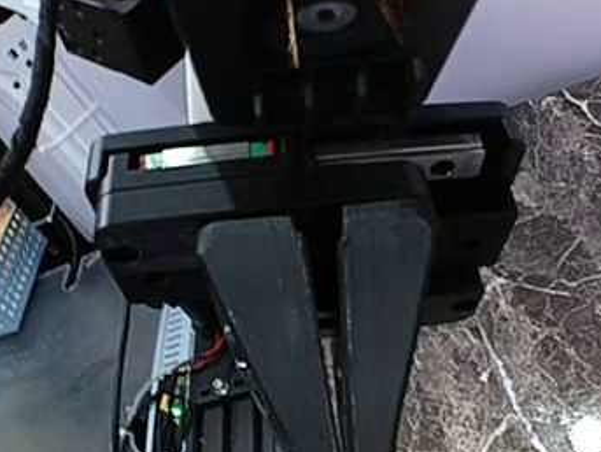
For the spot at pixel (302, 76) and the spot at pixel (558, 289), which is farther from the camera?
(A) the spot at pixel (558, 289)
(B) the spot at pixel (302, 76)
A
how far away is the spot at pixel (20, 240) from the camera in this shot
(A) 30 inches
(B) 62 inches
A
Tell me how far into the scene the spot at pixel (198, 391) sits, measured from the camera.
(A) 20 inches
(B) 12 inches
(C) 35 inches
A
For this image, determine the depth of the spot at pixel (167, 226).
(A) 5 inches
(B) 8 inches
A
Can you estimate how far the spot at pixel (198, 391) is from the spot at pixel (34, 331)?
(A) 8 inches
(B) 5 inches
(C) 13 inches
C
how far away is the spot at pixel (193, 323) from the camera in this shot
(A) 11 inches
(B) 7 inches
(C) 15 inches
(D) 23 inches
D
